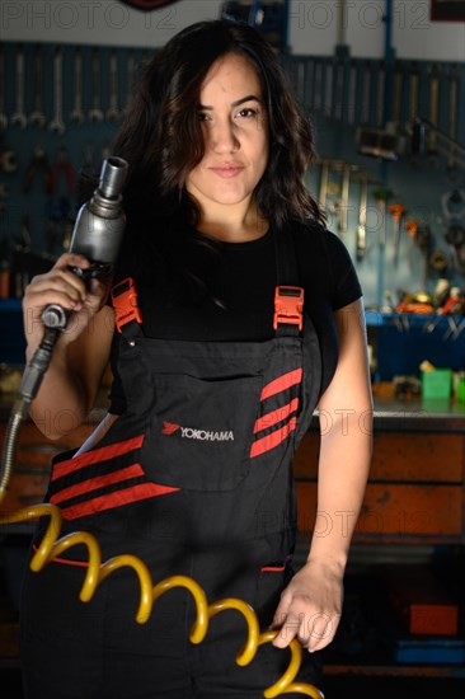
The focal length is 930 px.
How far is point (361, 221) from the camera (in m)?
3.48
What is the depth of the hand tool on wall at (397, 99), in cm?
346.3
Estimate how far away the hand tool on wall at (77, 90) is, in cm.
342.2
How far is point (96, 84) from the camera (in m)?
3.42
